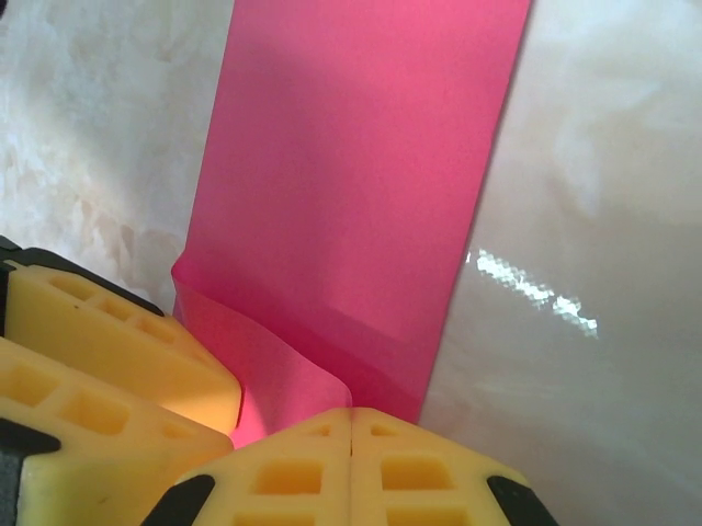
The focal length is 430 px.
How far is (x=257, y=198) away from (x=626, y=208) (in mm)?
95

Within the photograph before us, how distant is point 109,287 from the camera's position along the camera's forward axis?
0.400ft

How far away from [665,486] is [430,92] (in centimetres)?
9.1

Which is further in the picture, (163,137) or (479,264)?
(163,137)

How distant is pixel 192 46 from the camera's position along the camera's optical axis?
0.151 m

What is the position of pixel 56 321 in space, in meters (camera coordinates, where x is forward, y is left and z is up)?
(0.099, 0.068, -0.013)

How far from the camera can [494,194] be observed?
0.092 meters

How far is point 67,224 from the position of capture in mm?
195

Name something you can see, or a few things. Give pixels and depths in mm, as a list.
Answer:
- sheet (362, 152): 110 mm

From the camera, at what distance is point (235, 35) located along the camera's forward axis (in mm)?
139

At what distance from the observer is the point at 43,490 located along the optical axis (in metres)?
0.057

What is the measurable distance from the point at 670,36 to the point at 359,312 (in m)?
0.083

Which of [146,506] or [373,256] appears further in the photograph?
[373,256]

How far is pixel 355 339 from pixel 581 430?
52mm

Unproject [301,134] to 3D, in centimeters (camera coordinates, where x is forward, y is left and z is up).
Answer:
(12.1, 1.4, 3.8)

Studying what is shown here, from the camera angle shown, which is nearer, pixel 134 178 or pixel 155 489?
pixel 155 489

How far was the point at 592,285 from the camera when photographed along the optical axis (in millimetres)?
82

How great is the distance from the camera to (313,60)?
0.397ft
